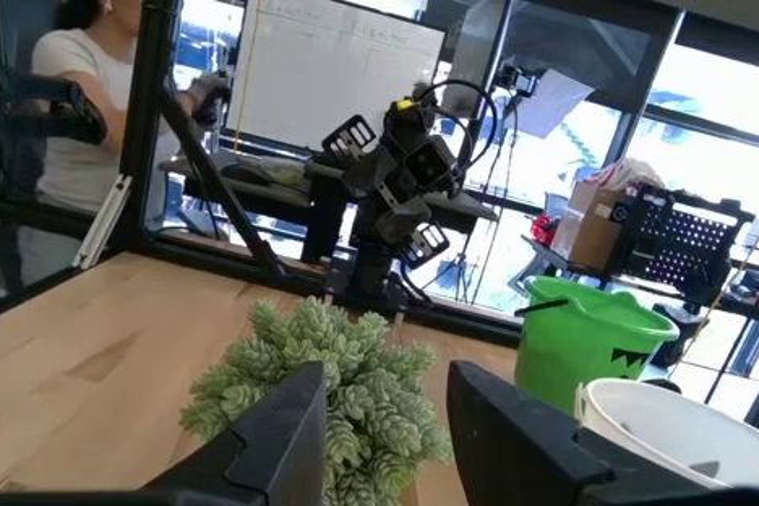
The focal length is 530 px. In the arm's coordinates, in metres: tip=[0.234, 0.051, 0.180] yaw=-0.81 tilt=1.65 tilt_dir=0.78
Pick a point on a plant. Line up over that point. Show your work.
Plant: pixel (386, 435)
Spot straight below the gripper: below the picture
Error right in the picture: about 0.035 m
Error up in the picture: about 0.142 m
Picture right, in the arm's axes = (cos(yaw), sin(yaw)) = (cos(-0.81), sin(-0.81)) = (0.689, -0.724)
Picture up, in the arm's axes = (-sin(yaw), cos(yaw)) = (0.724, 0.689)
Move = error right * picture right + error up * picture up = 0.035 * (0.689, -0.724) + 0.142 * (0.724, 0.689) = (0.127, 0.072) m
Target = tip + move = (0.234, 0.051) + (0.127, 0.072) = (0.361, 0.123) m
Length of the move = sqrt(0.127^2 + 0.072^2) = 0.146 m
Lined up already (within 0.02 m)? 0.146 >= 0.02, so no
